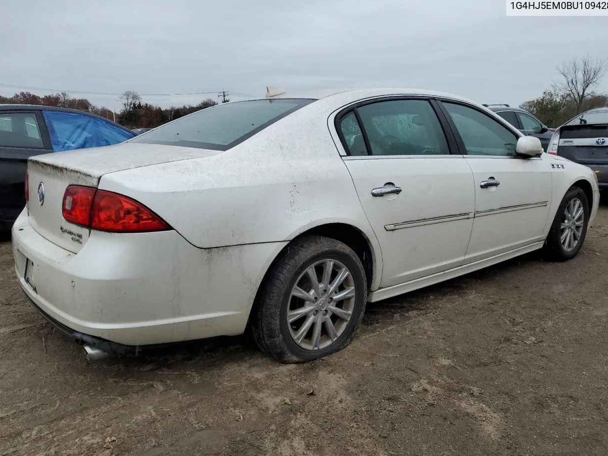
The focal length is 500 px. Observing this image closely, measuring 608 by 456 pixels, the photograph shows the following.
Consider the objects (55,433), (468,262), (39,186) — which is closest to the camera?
(55,433)

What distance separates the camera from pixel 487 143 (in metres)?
3.79

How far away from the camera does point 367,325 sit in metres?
3.23

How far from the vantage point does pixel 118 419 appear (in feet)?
7.19

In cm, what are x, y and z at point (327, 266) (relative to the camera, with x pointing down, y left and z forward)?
(20, -12, 265)

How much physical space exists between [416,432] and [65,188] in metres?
1.91

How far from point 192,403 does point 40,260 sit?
0.98 meters

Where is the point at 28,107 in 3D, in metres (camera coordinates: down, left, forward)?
(-1.26, 2.88, 5.25)

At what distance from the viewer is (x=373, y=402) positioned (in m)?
2.34

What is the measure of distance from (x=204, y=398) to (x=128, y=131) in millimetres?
4691

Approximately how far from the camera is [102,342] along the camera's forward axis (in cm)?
217

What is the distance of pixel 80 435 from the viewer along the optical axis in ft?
6.83

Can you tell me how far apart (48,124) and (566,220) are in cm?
523

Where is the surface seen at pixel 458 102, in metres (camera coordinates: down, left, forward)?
(-0.93, -1.14, 3.73)

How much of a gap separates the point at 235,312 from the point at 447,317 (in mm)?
1643

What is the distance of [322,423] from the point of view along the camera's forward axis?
2176 millimetres

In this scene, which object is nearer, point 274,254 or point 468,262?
point 274,254

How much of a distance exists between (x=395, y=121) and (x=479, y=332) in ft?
4.68

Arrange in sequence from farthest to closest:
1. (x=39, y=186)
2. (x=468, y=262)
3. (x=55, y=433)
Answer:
(x=468, y=262), (x=39, y=186), (x=55, y=433)

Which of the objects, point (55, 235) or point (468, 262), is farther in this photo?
point (468, 262)

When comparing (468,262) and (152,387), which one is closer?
(152,387)

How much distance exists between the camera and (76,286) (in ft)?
6.96

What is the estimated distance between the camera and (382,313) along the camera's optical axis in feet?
11.3
